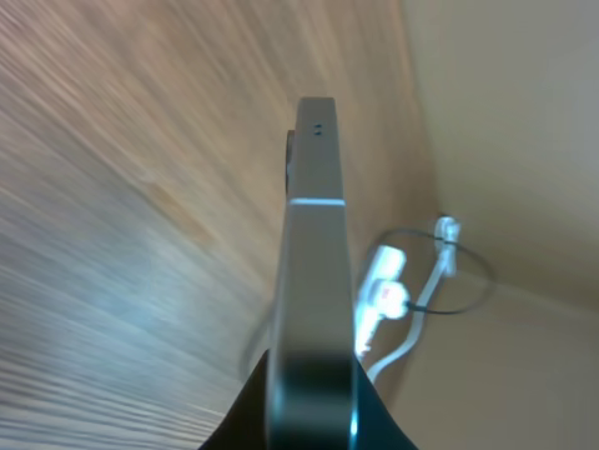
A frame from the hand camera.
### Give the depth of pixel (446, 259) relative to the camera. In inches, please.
36.7 in.

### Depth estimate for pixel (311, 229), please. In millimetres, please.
80 mm.

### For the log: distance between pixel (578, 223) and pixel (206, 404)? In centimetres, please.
65.0 cm.

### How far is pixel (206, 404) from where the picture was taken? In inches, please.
15.1 in.

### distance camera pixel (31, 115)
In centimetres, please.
21.1 cm.

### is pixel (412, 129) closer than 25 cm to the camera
No.

